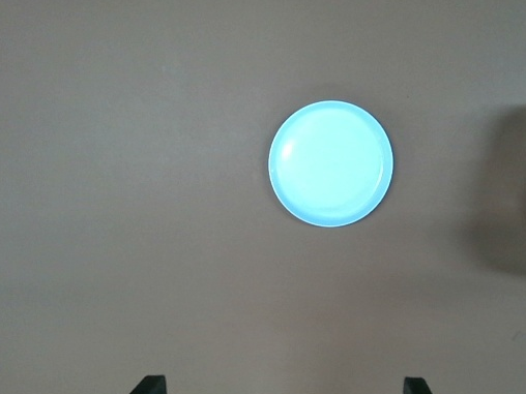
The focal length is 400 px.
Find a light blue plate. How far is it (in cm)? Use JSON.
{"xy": [330, 151], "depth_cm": 60.7}
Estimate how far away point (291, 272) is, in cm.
65.2
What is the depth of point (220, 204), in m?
0.636
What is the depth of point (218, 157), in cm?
62.2
